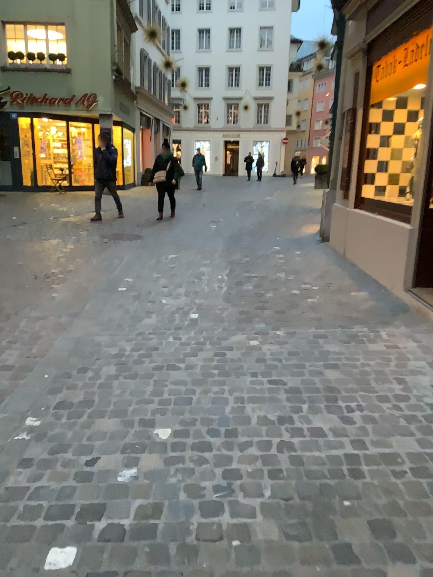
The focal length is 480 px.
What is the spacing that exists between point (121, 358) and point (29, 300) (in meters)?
1.55

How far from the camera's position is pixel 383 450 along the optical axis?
2.12 meters

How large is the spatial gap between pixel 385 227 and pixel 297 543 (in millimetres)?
3588

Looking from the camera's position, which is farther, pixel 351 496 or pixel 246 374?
pixel 246 374

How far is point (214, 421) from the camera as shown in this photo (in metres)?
2.37

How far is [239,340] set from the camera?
3395mm

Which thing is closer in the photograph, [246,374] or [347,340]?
[246,374]

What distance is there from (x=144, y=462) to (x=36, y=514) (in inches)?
18.3

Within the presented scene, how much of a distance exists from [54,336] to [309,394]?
189cm

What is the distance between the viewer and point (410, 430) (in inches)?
89.1

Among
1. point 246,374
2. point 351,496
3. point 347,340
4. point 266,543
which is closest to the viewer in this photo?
point 266,543

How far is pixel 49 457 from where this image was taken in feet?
6.89

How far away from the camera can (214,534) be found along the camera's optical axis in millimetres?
1675

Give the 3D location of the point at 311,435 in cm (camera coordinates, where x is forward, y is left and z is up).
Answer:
(224, -45, -71)

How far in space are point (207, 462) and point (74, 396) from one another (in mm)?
937

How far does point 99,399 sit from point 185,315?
4.65ft

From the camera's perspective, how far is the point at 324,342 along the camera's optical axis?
3.33 m

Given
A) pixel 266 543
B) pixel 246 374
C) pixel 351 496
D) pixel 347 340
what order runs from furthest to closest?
1. pixel 347 340
2. pixel 246 374
3. pixel 351 496
4. pixel 266 543

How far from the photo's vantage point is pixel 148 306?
4121 millimetres

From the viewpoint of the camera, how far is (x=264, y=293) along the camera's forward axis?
4508 mm

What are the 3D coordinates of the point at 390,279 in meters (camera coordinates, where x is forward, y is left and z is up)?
(4.55, -1.66, 0.03)

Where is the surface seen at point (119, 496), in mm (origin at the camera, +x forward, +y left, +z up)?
(1858, 372, -829)
